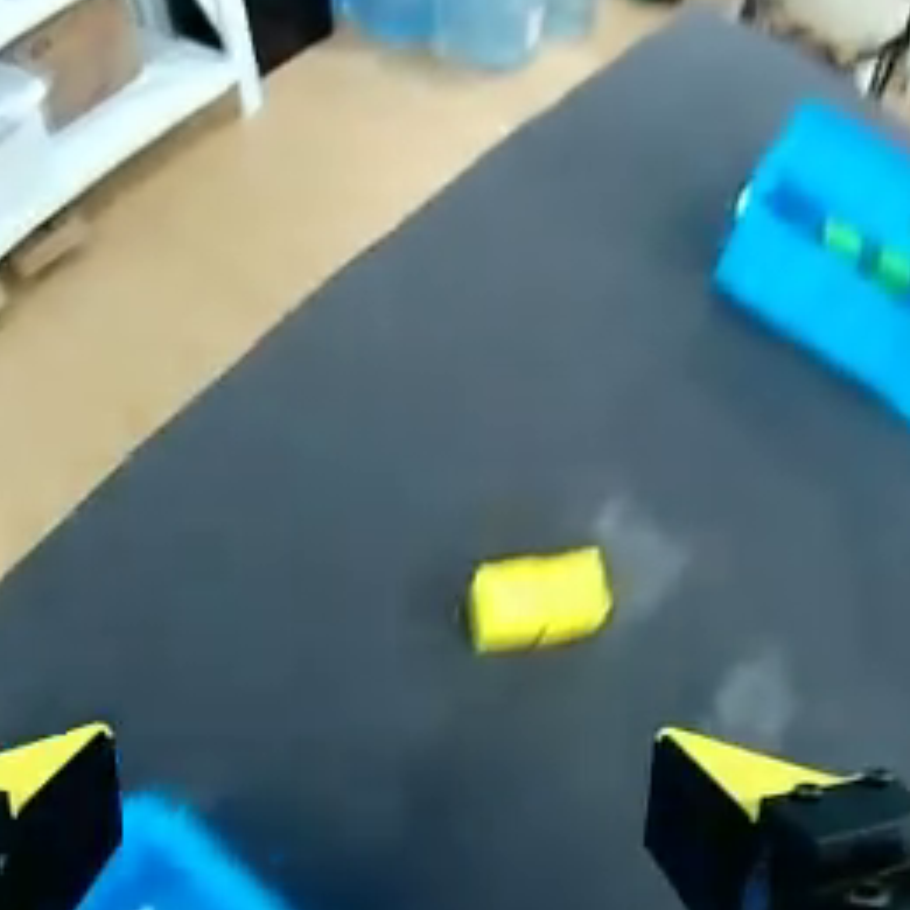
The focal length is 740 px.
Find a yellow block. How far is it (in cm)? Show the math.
Pixel: (537, 596)
Endpoints: (471, 610), (606, 590)
Apparent span = sqrt((606 - 471)**2 + (610 - 590)**2) = 136 px
Physical span ~ 6.7 cm
Depth = focal length * physical span / apparent span = 740 * 6.7 / 136 = 36.5 cm
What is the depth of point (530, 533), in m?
0.387
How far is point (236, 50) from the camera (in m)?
1.462
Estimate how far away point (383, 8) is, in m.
1.664
